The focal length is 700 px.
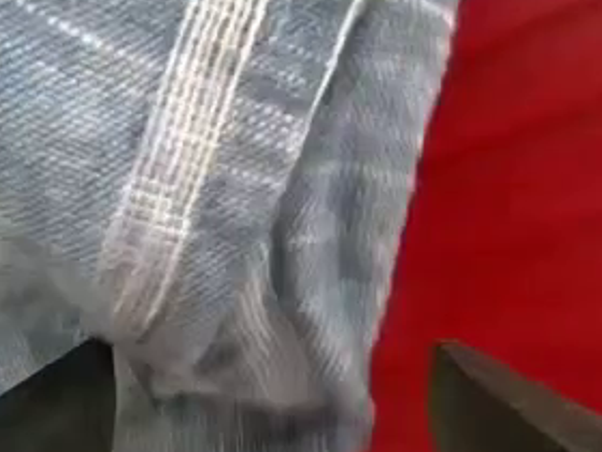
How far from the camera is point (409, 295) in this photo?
0.646 ft

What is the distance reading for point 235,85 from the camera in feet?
0.271

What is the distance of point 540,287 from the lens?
180 millimetres

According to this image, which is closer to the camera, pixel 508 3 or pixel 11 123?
pixel 11 123

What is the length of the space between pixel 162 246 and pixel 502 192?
0.430 ft

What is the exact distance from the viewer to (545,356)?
0.567ft

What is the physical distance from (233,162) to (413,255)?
0.124 m

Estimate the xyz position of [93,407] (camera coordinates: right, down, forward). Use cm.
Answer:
(-2.6, 2.3, 8.3)

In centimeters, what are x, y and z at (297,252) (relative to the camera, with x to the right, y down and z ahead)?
(-0.1, 0.4, 9.3)

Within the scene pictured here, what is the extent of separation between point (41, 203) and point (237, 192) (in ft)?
0.078

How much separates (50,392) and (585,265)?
13.8 cm

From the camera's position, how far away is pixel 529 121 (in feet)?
0.646

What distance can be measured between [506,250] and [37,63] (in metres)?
0.139

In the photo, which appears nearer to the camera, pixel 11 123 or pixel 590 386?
pixel 11 123

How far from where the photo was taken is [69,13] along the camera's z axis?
0.256ft

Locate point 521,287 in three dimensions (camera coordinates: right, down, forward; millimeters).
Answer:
(54, 16, 182)

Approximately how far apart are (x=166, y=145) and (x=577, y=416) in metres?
0.056

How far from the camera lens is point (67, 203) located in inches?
3.17

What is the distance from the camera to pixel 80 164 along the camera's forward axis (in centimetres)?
8.0

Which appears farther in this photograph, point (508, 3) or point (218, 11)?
point (508, 3)

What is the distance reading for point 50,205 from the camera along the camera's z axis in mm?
81
